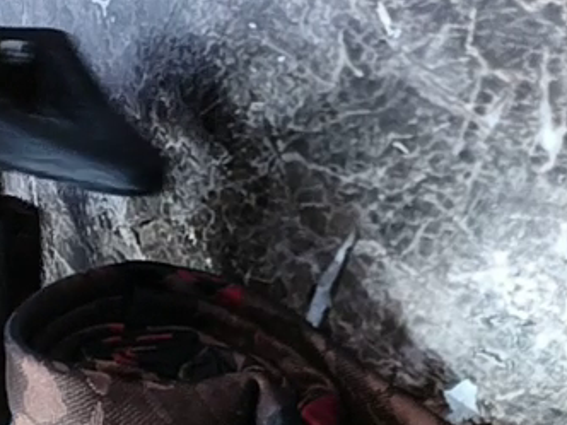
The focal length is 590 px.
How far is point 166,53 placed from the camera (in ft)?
0.457

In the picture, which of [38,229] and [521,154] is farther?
[38,229]

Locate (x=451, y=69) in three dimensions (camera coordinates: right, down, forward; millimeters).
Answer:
(23, -19, 76)

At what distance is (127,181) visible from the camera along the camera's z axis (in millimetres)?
108

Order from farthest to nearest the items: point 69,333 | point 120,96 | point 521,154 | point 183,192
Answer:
point 120,96 → point 183,192 → point 69,333 → point 521,154

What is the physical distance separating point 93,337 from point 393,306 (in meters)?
0.053

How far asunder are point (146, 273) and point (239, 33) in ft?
0.169

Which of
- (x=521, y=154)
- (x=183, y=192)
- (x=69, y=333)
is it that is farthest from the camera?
(x=183, y=192)

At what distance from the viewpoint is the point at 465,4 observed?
0.072 m

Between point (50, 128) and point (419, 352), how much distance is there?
8.1 cm

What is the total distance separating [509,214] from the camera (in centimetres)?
7.1

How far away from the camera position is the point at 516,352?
72mm

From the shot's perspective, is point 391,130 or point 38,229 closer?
point 391,130

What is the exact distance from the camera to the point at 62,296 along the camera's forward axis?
105 millimetres

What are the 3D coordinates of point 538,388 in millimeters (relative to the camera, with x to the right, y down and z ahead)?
(33, 23, 69)

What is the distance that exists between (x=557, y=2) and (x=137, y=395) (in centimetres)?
7.6

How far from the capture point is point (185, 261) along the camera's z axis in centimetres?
14.0

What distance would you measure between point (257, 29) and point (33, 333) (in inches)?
2.76

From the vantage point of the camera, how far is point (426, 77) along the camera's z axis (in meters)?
0.079

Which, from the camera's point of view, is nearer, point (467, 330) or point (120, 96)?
point (467, 330)

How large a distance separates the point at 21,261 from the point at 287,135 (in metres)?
0.117

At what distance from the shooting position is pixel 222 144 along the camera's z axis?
12.2 centimetres

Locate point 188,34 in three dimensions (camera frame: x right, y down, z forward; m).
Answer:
(-0.022, -0.041, 0.129)
